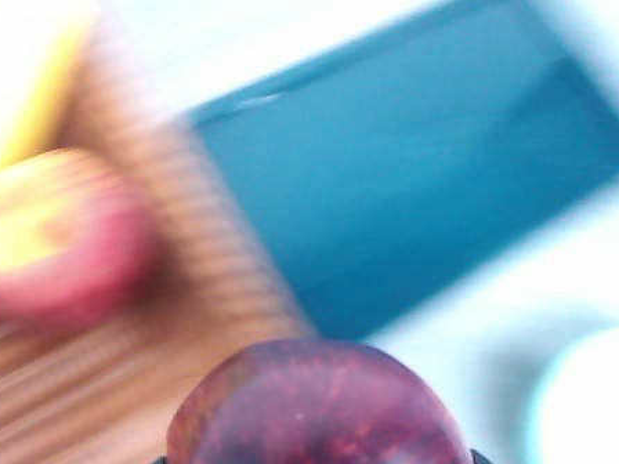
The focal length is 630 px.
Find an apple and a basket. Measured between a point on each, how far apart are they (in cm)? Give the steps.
Apple: at (54, 234), depth: about 24.1 cm
Basket: at (8, 427), depth: about 28.1 cm
Gap in the image plane: about 8.9 cm
Depth gap = 28.1 - 24.1 = 4.0 cm
Total distance = sqrt(gap in the image plane^2 + depth gap^2) = sqrt(8.9^2 + 4.0^2) = 9.8 cm
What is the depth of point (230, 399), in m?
0.11
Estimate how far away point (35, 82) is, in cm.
25.3
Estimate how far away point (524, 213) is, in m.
0.36
